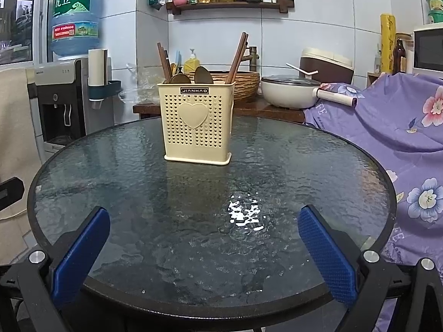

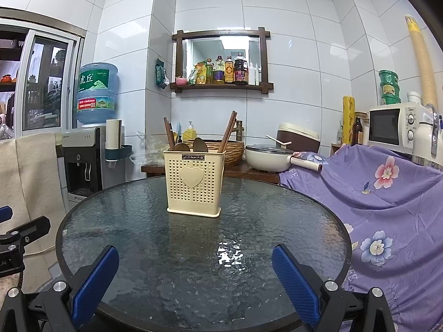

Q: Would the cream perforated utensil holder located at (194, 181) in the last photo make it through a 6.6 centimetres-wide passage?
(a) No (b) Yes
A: (a)
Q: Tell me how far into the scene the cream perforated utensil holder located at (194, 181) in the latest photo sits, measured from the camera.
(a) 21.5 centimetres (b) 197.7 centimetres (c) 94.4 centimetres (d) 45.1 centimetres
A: (d)
